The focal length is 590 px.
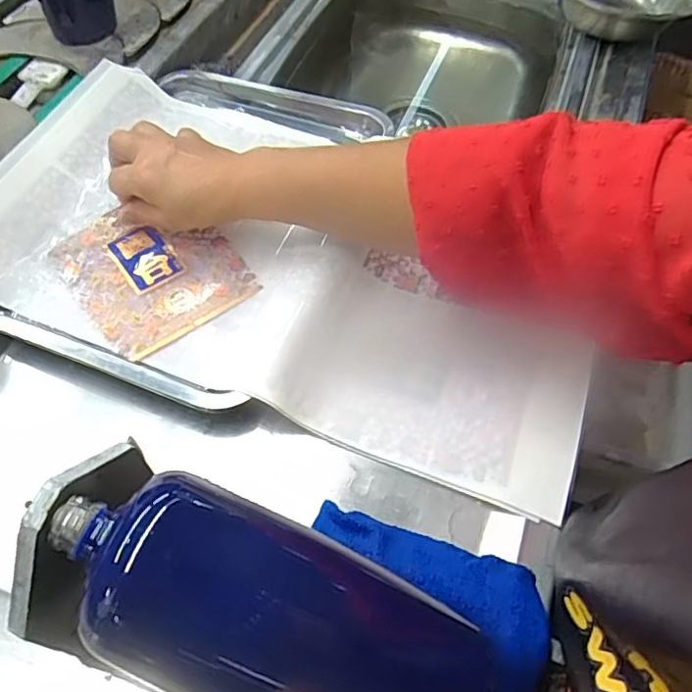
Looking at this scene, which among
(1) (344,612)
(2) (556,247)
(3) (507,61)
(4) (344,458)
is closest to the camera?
(1) (344,612)

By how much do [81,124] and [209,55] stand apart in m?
0.20

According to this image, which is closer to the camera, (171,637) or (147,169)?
(171,637)

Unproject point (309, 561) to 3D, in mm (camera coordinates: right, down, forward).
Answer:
(-18, 94, 256)

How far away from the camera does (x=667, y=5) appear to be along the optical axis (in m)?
0.70

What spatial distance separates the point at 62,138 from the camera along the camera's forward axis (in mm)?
508

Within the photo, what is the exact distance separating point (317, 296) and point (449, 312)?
105 mm

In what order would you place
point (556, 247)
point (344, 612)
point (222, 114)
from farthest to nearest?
point (222, 114) > point (556, 247) > point (344, 612)

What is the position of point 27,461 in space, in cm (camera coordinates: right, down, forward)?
(-19.6, 7.1, 33.8)

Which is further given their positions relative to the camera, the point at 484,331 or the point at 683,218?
the point at 484,331

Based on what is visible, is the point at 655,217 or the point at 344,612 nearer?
the point at 344,612

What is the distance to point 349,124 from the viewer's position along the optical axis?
22.12 inches

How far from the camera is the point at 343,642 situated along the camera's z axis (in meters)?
0.24

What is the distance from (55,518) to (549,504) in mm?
286

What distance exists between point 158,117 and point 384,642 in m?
0.52

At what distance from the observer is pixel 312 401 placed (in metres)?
0.40

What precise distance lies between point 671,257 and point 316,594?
0.21 m

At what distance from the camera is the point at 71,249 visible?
46.4cm

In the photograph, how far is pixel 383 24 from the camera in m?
0.90

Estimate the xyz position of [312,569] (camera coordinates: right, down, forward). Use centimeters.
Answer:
(-1.6, 9.7, 25.5)

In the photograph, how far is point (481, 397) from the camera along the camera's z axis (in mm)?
421

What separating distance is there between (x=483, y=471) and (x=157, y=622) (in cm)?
23.3

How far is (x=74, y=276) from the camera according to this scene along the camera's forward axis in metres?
0.45
